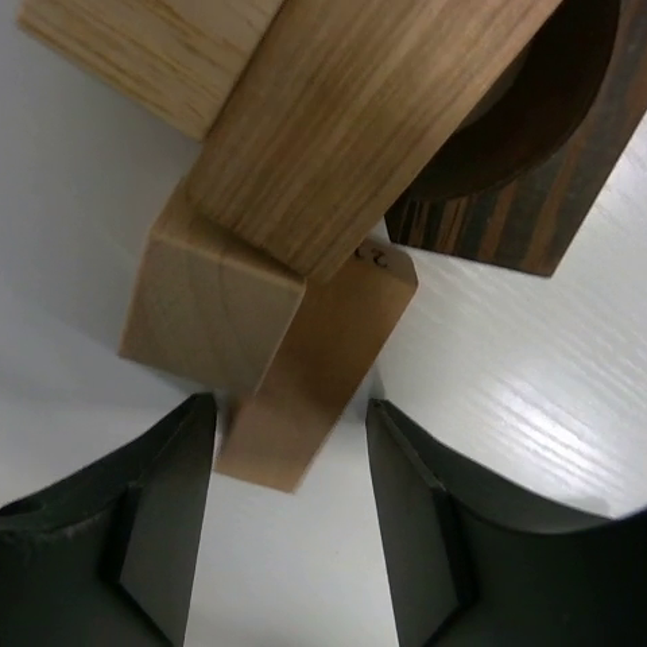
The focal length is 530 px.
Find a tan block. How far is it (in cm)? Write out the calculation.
Position in the image: (213, 306)
Edges: (142, 266), (282, 335)
Apparent size = sqrt((282 - 142)^2 + (335 - 266)^2) = 156 px
Real size: about 2.9 cm
Depth = focal length * real size / apparent size = 530 * 2.9 / 156 = 9.9 cm
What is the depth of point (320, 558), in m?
0.19
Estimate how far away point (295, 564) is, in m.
0.19
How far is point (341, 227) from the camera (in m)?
0.09
